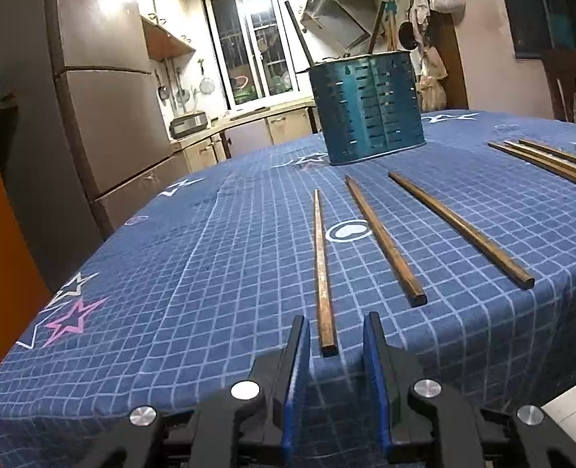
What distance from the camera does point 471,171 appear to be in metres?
0.288

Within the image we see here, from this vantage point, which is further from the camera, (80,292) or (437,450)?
(80,292)

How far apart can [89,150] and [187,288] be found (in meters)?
0.713

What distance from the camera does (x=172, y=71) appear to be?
3102mm

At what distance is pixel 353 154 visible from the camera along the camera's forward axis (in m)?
0.434

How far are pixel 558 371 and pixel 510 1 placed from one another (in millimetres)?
1925

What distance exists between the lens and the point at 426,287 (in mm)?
152

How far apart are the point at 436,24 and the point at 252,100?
2.474m

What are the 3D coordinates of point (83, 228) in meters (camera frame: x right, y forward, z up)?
(-0.557, 0.793, 0.018)

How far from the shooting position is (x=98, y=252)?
0.412 metres

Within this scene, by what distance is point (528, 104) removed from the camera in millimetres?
1332

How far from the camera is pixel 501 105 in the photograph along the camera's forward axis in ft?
4.360

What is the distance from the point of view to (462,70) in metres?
1.263

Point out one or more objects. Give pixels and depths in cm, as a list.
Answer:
- grey fridge (78, 102): 69.2 cm
- blue checked tablecloth (204, 267): 25.7 cm
- teal slotted utensil holder (369, 107): 41.5 cm

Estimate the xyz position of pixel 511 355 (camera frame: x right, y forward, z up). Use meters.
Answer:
(0.100, 0.122, -0.056)

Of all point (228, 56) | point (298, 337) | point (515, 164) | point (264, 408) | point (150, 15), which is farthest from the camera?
point (228, 56)

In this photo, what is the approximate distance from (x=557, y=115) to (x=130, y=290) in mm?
2032

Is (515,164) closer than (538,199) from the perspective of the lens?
No
